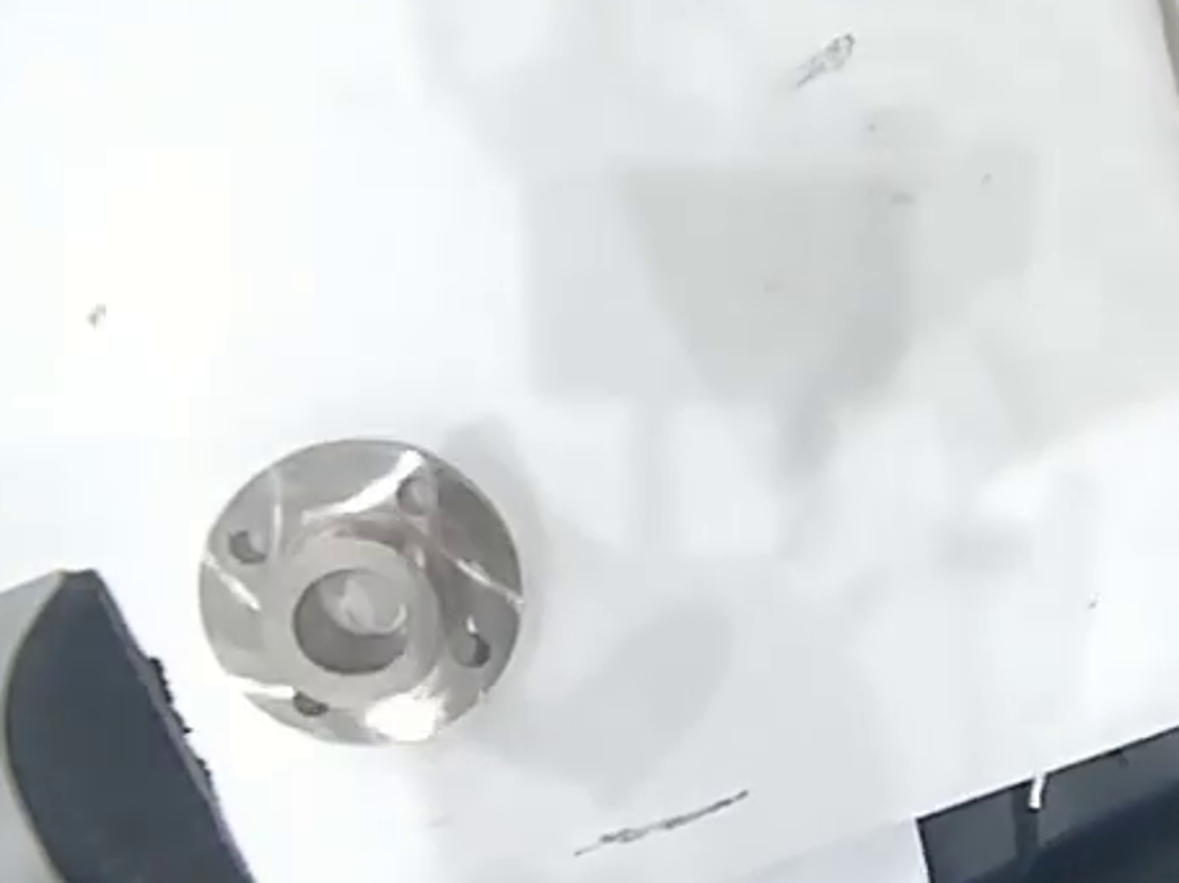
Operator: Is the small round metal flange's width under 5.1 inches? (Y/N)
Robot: Y
